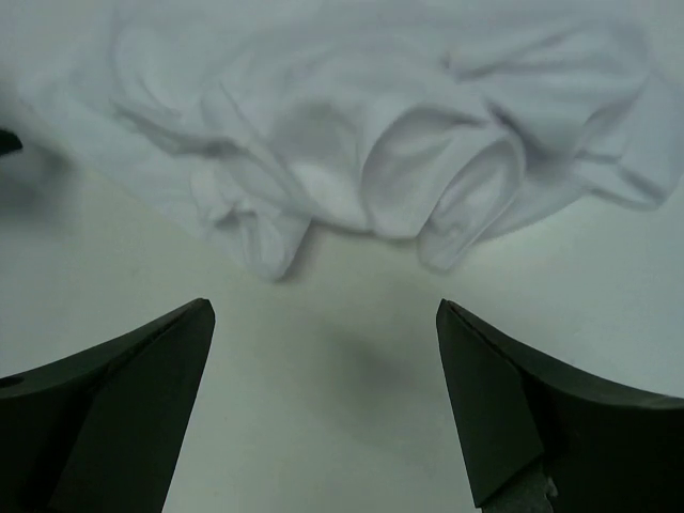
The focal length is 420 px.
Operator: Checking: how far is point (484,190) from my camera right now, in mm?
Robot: The camera is 283 mm from point (484,190).
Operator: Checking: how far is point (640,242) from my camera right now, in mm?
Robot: The camera is 265 mm from point (640,242).
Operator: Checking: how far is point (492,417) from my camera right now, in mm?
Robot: The camera is 98 mm from point (492,417).
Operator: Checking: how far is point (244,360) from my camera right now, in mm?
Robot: The camera is 335 mm from point (244,360).
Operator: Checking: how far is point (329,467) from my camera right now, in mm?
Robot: The camera is 329 mm from point (329,467).
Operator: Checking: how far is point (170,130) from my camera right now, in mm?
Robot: The camera is 328 mm from point (170,130).
